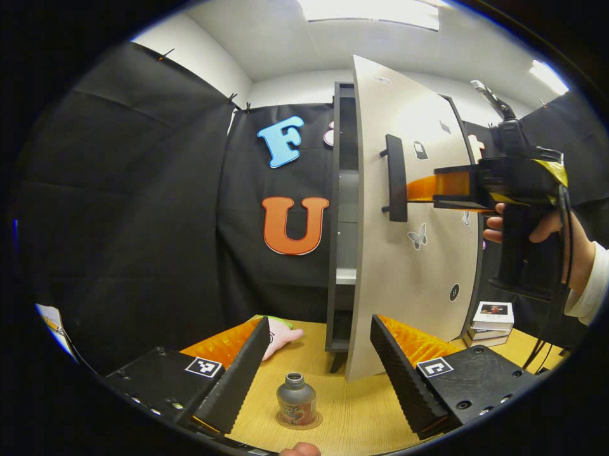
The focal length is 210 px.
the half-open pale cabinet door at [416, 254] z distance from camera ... 27.4 cm
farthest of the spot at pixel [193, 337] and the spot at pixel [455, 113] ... the spot at pixel [193, 337]
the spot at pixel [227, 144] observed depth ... 102.9 cm
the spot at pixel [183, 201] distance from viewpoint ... 79.4 cm
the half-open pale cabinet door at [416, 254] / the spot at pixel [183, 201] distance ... 90.7 cm
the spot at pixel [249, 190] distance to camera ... 97.6 cm
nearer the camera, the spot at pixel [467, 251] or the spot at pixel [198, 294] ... the spot at pixel [467, 251]
